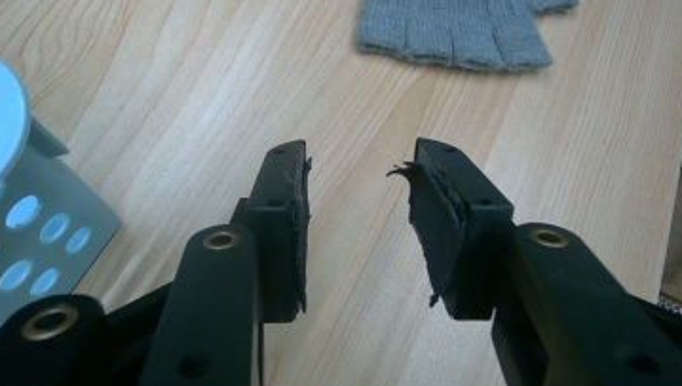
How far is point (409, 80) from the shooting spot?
0.19m

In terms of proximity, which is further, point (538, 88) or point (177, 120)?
point (538, 88)

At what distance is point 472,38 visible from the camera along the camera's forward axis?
19.7cm

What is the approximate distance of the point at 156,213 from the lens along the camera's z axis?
0.16 metres

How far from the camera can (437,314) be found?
156 mm

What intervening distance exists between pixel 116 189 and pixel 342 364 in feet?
0.35

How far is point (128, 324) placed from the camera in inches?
2.59

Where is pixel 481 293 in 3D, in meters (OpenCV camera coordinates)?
(0.029, 0.021, 0.085)

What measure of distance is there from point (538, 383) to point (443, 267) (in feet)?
0.10

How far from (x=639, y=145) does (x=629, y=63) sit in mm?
48

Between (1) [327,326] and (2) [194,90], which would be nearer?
(1) [327,326]

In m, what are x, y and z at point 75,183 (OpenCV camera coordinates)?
(-0.076, -0.003, 0.115)

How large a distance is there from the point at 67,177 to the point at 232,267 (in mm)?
73

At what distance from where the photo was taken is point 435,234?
0.10m

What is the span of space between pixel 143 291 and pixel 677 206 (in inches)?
11.97

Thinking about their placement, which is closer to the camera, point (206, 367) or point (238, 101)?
point (206, 367)

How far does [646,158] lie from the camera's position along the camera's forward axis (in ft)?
0.63

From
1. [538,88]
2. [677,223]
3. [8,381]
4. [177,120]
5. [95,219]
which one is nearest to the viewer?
[8,381]

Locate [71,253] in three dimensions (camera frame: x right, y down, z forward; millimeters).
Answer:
(-86, 19, 129)

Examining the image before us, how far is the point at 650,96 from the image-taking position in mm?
206

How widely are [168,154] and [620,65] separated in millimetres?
223

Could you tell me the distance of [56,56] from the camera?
0.578 feet

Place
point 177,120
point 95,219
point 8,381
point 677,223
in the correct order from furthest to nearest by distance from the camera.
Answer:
point 677,223 → point 177,120 → point 95,219 → point 8,381
